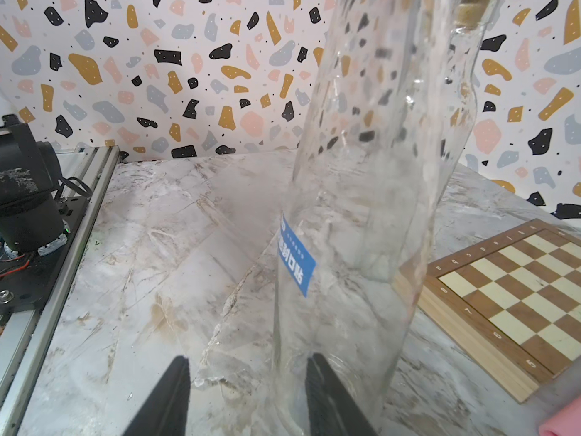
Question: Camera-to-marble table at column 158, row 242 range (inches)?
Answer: Close to 14.0 inches.

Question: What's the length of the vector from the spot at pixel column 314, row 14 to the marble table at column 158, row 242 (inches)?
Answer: Straight line: 21.2 inches.

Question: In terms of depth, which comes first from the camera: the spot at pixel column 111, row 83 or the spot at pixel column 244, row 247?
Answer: The spot at pixel column 244, row 247, it seems.

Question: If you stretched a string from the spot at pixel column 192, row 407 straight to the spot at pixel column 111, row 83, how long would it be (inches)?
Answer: I get 22.4 inches.

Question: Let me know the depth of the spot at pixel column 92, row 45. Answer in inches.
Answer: Maybe 18.5 inches.

